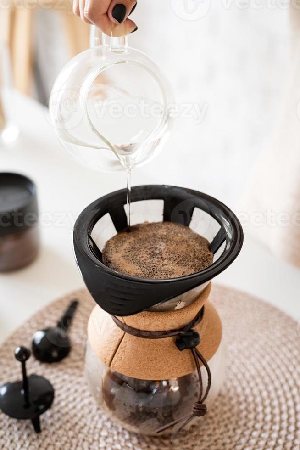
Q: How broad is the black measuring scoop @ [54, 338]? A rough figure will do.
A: 3 centimeters.
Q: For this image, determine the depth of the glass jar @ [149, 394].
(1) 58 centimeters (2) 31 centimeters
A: 1
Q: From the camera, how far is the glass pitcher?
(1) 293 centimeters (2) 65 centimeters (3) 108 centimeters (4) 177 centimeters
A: 2
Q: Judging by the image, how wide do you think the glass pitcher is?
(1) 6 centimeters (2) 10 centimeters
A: 2
